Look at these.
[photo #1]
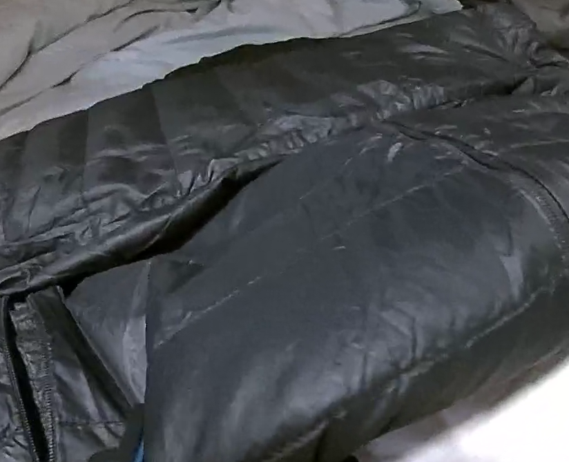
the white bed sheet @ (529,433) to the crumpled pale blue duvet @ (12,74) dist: 662 mm
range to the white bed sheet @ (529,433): 121 mm
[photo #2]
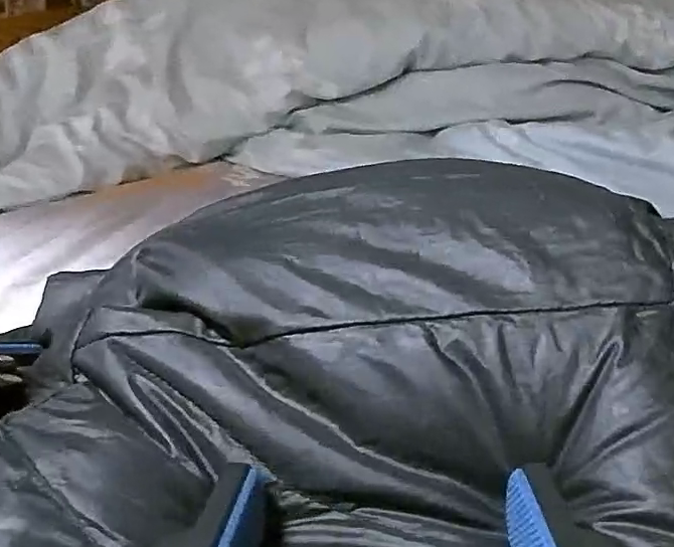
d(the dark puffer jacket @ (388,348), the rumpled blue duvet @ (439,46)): 517 mm
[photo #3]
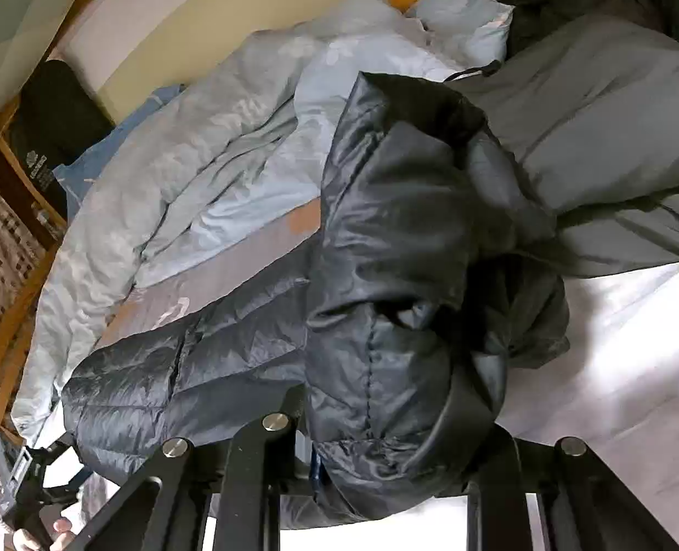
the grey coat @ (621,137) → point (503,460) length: 176 mm
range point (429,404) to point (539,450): 38 mm
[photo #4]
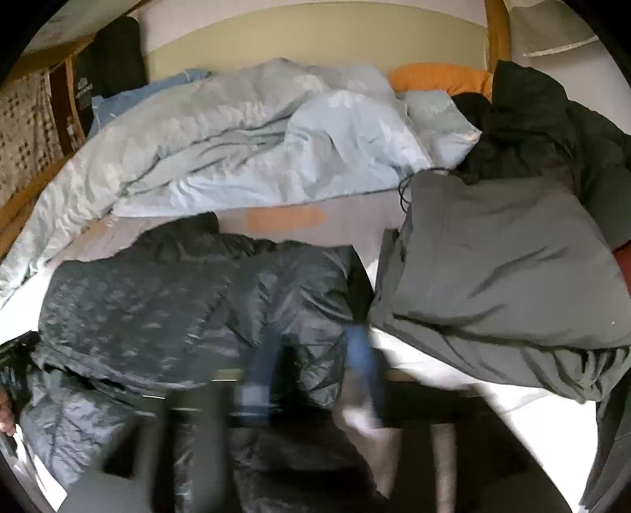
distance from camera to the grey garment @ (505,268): 146 mm
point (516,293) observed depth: 132 mm
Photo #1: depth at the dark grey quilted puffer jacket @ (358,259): 107 mm
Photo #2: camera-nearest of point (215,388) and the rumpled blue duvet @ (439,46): Point (215,388)
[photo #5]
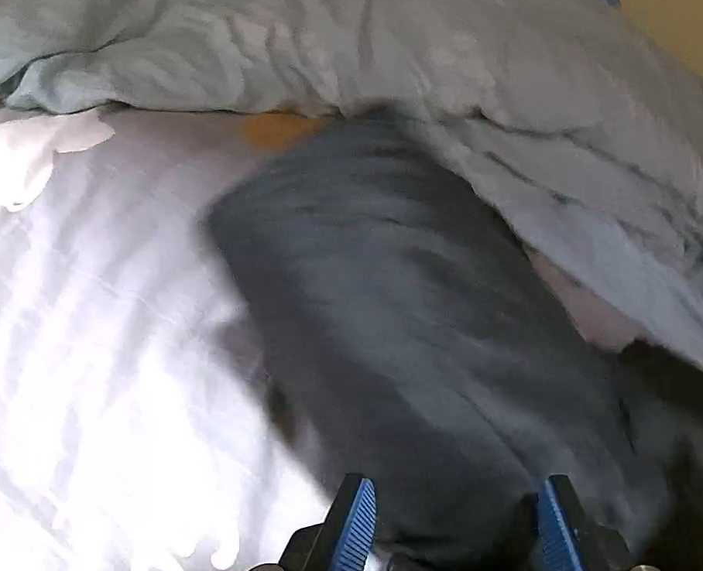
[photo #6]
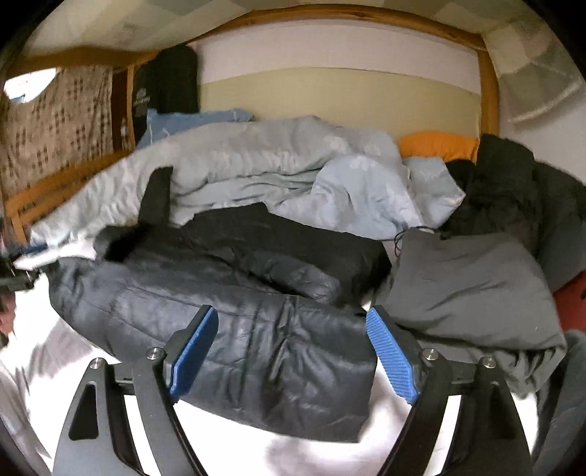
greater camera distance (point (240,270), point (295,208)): Point (295,208)
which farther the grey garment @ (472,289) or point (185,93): Point (185,93)
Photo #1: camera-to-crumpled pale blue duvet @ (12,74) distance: 484 mm
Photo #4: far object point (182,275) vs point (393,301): Point (182,275)
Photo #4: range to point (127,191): 479 mm
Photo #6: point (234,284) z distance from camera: 342 mm
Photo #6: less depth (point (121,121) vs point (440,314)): Point (440,314)
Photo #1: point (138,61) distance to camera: 482 mm
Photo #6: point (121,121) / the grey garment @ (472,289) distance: 1687 mm
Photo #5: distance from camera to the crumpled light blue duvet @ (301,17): 424 mm
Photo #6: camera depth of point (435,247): 287 mm
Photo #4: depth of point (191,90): 515 mm
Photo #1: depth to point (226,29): 482 mm
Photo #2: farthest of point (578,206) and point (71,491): Point (578,206)
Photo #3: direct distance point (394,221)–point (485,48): 496 mm
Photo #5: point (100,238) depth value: 245 mm
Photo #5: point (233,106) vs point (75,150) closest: Point (75,150)
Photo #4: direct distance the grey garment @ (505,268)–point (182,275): 292 mm
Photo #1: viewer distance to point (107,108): 271 mm
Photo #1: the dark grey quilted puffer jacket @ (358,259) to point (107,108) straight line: 235 mm
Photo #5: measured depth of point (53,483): 147 mm
